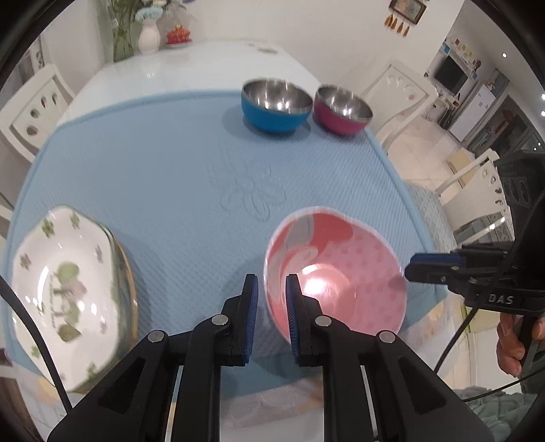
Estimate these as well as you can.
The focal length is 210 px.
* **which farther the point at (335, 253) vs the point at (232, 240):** point at (232, 240)
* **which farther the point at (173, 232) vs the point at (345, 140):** point at (345, 140)
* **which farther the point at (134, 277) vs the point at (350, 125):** point at (350, 125)
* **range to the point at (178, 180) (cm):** 24.5
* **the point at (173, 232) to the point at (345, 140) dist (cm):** 33.5
